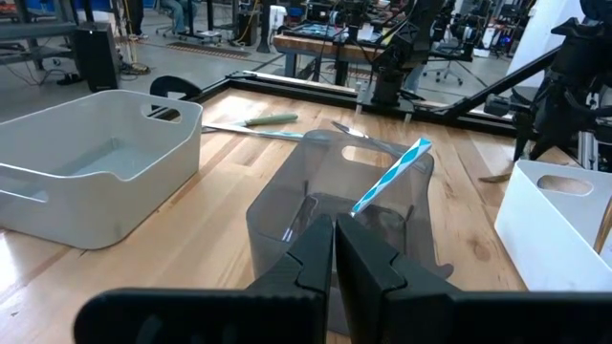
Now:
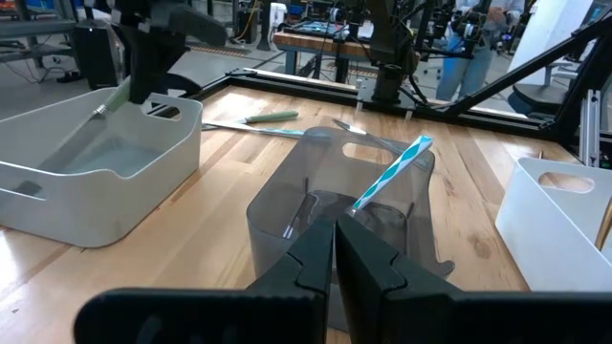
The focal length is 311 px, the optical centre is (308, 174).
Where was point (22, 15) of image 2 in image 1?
[22, 18]
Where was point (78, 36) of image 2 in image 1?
[79, 39]
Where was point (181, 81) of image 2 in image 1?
[181, 84]
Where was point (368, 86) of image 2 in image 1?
[368, 89]
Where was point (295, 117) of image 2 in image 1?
[295, 119]
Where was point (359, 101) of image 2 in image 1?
[358, 104]
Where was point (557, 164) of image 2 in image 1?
[556, 167]
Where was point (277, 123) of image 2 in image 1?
[277, 126]
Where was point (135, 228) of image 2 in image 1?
[135, 231]
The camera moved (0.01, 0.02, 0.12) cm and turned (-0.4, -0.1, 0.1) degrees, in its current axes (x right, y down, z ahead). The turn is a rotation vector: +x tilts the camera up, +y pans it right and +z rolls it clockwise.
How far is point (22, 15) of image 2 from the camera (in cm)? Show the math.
In image 1: (22, 18)
Lens distortion: small
Without the rotation = (22, 18) rotated by (0.4, 0.1, -0.1) degrees = (22, 16)
Parallax in y = 16 - 15 = 1 px, too small to triangulate
Estimated depth ~ 287.8 cm
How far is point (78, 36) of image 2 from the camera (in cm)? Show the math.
In image 1: (79, 39)
Lens distortion: small
Without the rotation = (79, 39) rotated by (0.4, 0.1, -0.1) degrees = (79, 37)
Parallax in x = 79 - 78 = 1 px, too small to triangulate
Estimated depth ~ 281.3 cm
